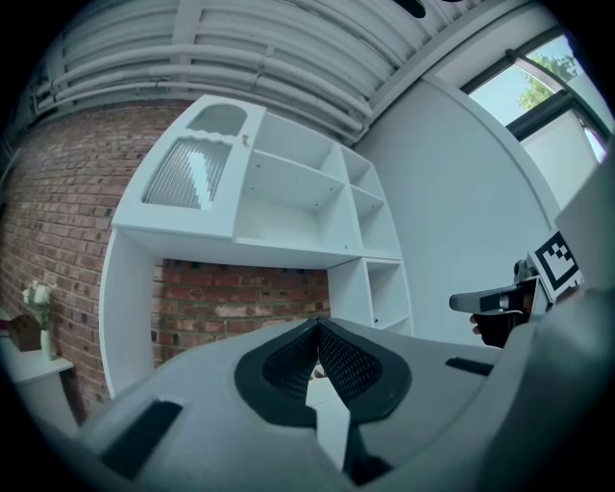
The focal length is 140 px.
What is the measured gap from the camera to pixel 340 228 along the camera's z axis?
0.582 m

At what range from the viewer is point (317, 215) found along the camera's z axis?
0.753 meters

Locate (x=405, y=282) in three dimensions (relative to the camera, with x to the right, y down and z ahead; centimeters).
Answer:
(42.5, 16.2, 58.1)

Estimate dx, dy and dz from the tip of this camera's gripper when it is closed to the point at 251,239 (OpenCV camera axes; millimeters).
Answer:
(-147, -69, 208)

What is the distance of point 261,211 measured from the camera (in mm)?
608

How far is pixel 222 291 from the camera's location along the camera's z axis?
1.622ft

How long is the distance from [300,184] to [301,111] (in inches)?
37.20

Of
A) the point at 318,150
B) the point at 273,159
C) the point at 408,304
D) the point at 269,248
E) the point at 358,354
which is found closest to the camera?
the point at 358,354

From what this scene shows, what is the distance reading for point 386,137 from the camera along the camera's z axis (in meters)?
1.055

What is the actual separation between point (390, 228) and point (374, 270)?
0.229 metres

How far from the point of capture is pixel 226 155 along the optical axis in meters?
0.333

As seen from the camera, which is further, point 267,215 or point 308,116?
point 308,116

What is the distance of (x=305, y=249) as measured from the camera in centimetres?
37.9

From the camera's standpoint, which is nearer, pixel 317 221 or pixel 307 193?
pixel 307 193

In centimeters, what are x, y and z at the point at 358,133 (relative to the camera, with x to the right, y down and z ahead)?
(44.7, -107.9, 114.0)

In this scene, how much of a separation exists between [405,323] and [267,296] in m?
0.615

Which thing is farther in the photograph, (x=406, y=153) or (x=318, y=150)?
(x=406, y=153)

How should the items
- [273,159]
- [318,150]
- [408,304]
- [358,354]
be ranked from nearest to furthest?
[358,354] → [273,159] → [408,304] → [318,150]

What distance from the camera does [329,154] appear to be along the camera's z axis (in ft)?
2.382

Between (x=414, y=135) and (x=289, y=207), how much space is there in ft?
3.711

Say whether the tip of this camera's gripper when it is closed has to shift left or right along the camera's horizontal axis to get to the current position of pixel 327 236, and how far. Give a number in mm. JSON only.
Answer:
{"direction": "right", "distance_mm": 62}

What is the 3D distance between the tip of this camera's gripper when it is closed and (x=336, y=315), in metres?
0.519

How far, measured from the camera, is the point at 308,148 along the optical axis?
698mm

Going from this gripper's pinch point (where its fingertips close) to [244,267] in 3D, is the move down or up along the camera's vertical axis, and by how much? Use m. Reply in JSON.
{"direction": "down", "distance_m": 0.035}

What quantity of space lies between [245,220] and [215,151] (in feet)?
0.945

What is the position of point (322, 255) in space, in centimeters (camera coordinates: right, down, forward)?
(3.2, 2.7, 43.6)

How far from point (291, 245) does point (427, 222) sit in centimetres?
90.0
